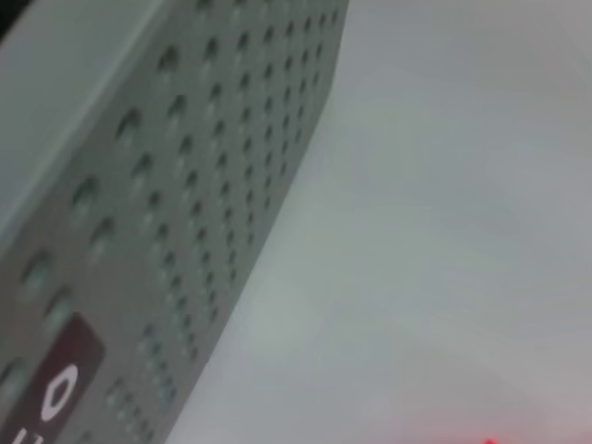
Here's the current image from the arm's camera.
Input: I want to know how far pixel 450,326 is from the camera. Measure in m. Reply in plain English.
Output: I'd say 0.232 metres.
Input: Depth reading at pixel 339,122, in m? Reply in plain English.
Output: Looks like 0.257 metres.
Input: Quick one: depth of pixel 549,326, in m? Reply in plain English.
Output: Around 0.233 metres.
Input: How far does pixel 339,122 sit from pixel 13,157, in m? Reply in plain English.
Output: roughly 0.191 metres
